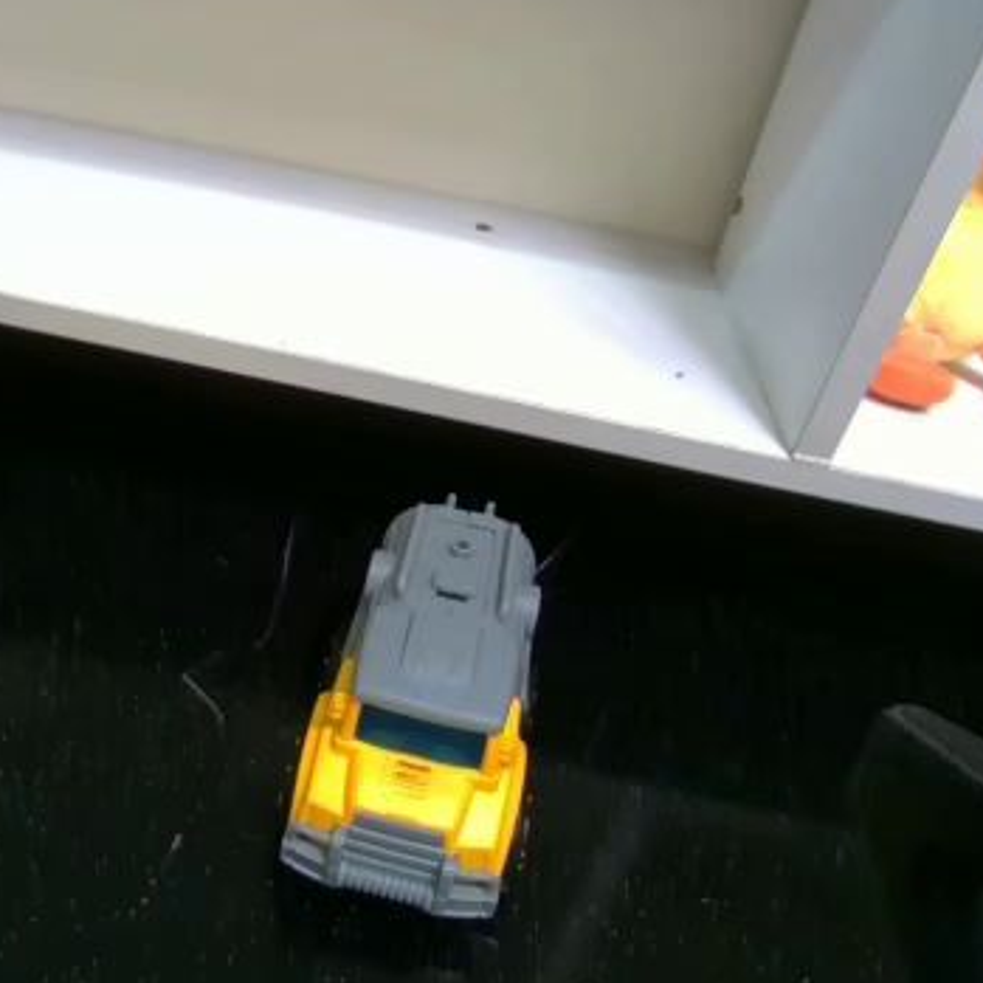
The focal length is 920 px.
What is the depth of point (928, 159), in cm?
24.0
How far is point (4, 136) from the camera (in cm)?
43.4
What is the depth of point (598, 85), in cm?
41.3
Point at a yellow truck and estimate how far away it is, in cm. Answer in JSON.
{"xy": [407, 795], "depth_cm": 22.0}
